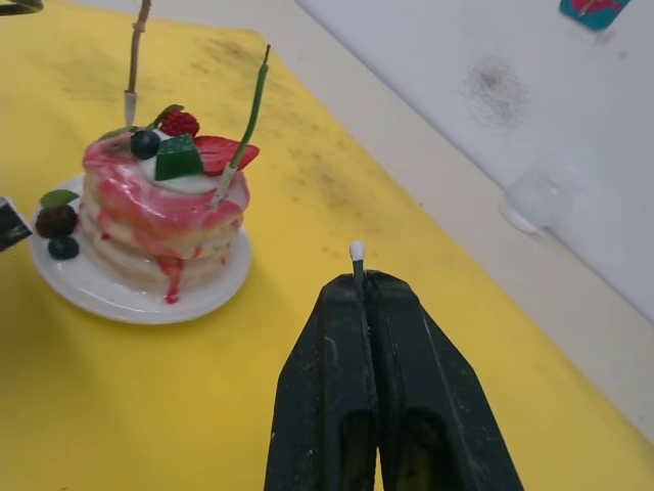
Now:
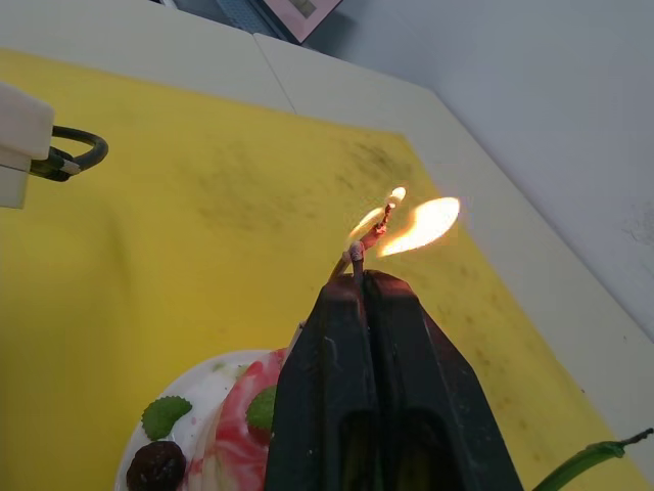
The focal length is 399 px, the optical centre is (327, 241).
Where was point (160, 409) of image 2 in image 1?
[54, 197]
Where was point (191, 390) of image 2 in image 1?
[77, 187]
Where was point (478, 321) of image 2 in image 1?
[326, 158]
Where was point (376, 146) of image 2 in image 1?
[229, 41]
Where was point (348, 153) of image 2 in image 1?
[202, 47]
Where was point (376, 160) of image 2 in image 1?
[230, 51]
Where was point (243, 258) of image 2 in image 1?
[110, 119]
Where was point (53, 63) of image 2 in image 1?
out of view
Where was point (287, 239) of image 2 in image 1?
[148, 107]
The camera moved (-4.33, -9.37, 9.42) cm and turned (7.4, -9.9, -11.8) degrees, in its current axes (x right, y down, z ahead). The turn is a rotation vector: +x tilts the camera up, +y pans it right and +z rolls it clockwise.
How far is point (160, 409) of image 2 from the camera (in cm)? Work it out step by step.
In image 1: (54, 197)
Lens distortion: small
With the camera's turn undone = (54, 197) rotated by (-7.4, 9.9, 11.8) degrees = (156, 208)
Parallax in y = 208 - 409 = -201 px
Pixels from centre = 208 - 241 = -33 px
Depth = (focal length × move down - pixels from centre × move ahead) / parallax = (399 × (-9.37) - (-33) × 9.42) / (-201) = (-3738.63 - (-310.86)) / (-201) = -3427.77 / (-201) = 17.1 cm
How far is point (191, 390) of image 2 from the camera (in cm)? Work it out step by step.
In image 1: (77, 187)
Lens distortion: small
With the camera's turn undone = (77, 187) rotated by (-7.4, 9.9, 11.8) degrees = (176, 203)
Parallax in y = 203 - 390 = -187 px
Pixels from centre = 203 - 241 = -38 px
Depth = (focal length × move down - pixels from centre × move ahead) / parallax = (399 × (-9.37) - (-38) × 9.42) / (-187) = (-3738.63 - (-357.96)) / (-187) = -3380.67 / (-187) = 18.1 cm
